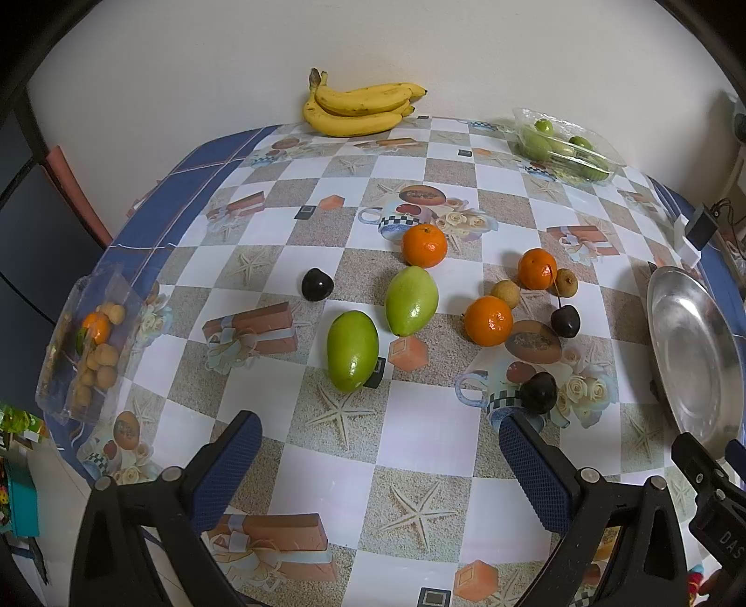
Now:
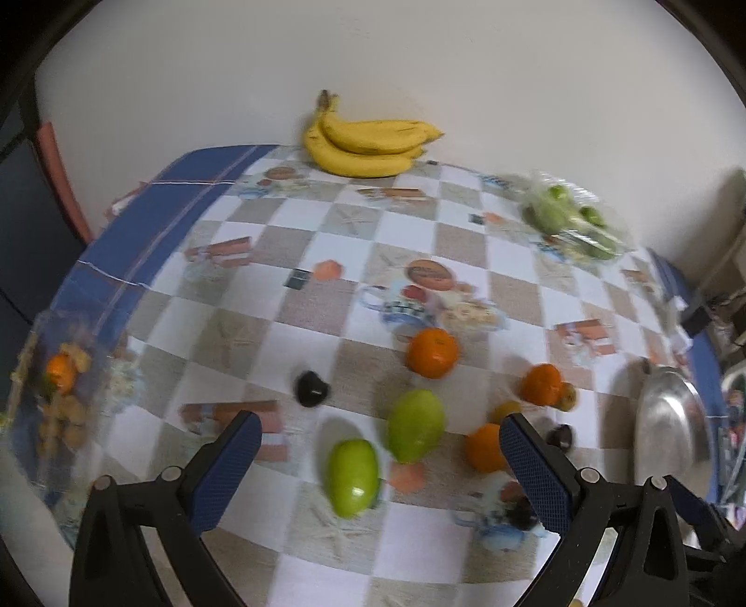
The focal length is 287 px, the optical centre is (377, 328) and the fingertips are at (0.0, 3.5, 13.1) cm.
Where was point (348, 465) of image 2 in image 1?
[345, 330]
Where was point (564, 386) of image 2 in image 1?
[561, 271]
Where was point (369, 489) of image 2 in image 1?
[365, 354]
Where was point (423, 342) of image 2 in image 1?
[412, 235]
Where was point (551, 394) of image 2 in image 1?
[547, 276]
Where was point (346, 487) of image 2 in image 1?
[341, 352]
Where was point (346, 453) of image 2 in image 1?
[342, 321]
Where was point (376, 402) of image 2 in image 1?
[376, 292]
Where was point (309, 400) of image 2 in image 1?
[315, 294]
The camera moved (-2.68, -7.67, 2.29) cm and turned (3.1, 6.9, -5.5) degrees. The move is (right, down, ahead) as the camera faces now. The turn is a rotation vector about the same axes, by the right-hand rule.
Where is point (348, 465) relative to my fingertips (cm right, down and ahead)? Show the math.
Same point in image 1: (345, 330)
Lens distortion: too large to triangulate
Depth: about 16.4 cm
Right of the camera: about -1.8 cm
Down from the camera: about 8.5 cm
From the fingertips = (right, down, depth) - fingertips = (-1.8, 8.5, 16.4) - (0.0, 3.5, 13.1) = (-1.8, 5.0, 3.3) cm
Would the fingertips close on that exact spot? no
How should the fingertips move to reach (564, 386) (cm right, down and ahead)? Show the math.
Same point in image 1: (561, 271)
Lens distortion: too large to triangulate
Depth: about 21.3 cm
Right of the camera: about 16.6 cm
Down from the camera: about 5.2 cm
From the fingertips = (right, down, depth) - fingertips = (16.6, 5.2, 21.3) - (0.0, 3.5, 13.1) = (16.6, 1.7, 8.2) cm
Would the fingertips close on that exact spot? no
